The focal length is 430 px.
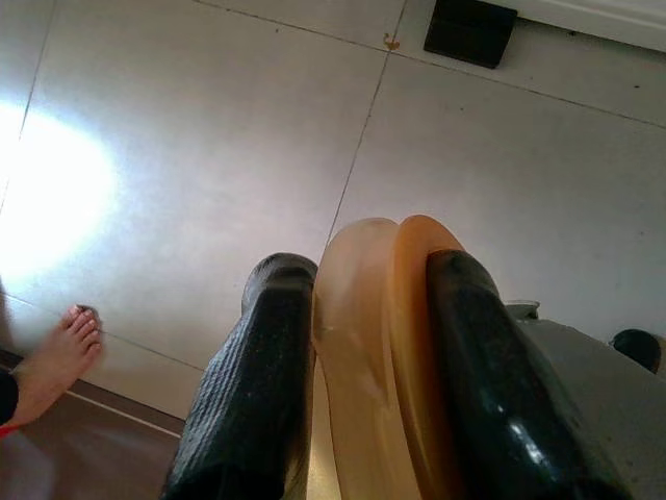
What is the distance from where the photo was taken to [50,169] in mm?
772

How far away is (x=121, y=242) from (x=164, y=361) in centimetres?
22.7

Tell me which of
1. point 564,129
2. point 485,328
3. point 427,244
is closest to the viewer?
point 485,328

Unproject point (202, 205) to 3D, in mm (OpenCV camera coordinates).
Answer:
(-227, -73, 719)

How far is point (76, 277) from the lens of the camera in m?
0.775

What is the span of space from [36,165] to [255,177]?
1.399ft

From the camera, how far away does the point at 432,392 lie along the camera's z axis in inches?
2.53

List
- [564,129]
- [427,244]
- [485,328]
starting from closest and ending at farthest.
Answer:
[485,328] < [427,244] < [564,129]

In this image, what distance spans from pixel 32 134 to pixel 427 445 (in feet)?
3.096

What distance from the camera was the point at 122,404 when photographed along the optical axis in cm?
73.7

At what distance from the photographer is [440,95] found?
0.657 meters

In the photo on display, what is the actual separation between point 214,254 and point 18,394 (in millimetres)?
349

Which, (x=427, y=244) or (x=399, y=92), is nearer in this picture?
(x=427, y=244)

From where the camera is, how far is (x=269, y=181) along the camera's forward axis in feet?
2.281

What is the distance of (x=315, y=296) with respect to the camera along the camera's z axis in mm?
82

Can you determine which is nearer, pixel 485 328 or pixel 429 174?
pixel 485 328

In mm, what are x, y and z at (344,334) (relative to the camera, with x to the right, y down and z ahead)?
(1, 15, 74)

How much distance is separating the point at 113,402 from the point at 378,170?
1.982 feet

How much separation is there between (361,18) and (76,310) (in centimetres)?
70.1

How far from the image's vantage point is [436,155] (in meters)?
0.662

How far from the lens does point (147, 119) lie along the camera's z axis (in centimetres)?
73.1

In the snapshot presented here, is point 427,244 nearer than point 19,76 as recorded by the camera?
Yes

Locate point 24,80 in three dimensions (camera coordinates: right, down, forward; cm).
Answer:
(-57.4, -31.0, 77.8)
